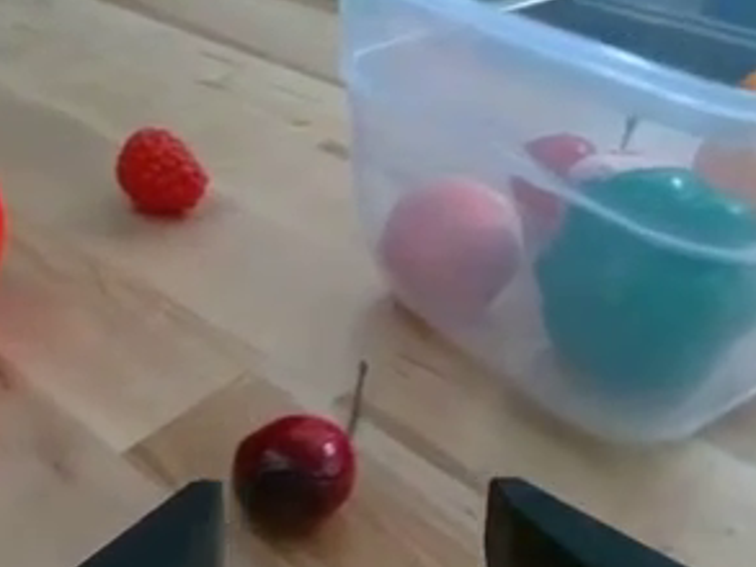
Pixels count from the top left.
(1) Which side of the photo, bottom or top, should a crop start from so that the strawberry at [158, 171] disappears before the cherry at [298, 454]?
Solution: Top.
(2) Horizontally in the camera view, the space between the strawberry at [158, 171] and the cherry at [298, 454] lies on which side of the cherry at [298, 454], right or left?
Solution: Left.
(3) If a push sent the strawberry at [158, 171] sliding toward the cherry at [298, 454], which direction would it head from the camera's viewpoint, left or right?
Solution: Right.
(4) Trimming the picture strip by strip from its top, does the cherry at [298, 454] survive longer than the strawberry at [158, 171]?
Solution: Yes.
